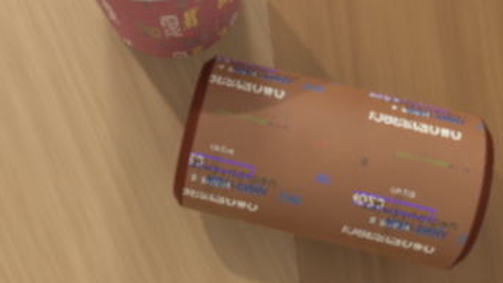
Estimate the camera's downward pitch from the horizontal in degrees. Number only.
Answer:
85
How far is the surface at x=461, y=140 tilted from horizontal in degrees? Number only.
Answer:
34
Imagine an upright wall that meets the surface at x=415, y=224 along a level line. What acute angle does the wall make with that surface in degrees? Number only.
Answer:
56
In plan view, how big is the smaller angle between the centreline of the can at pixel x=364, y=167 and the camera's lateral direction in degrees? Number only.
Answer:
13
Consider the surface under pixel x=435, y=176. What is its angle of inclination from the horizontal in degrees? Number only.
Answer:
2
